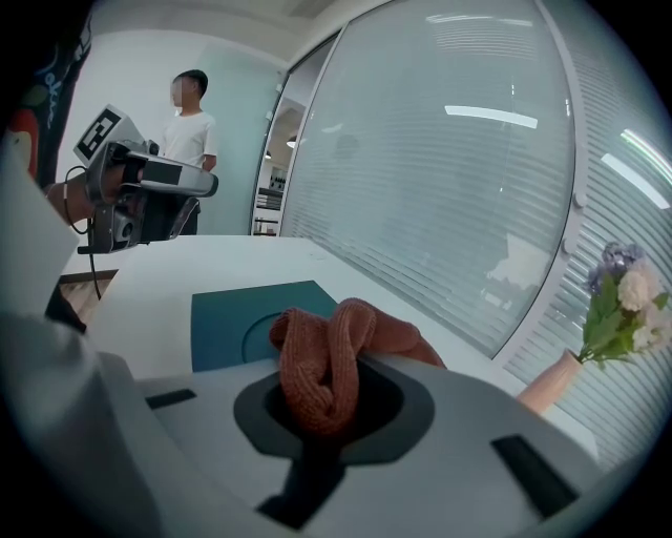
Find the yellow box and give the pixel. I don't see the yellow box anywhere in the frame.
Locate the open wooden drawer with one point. I don't see any open wooden drawer in this image.
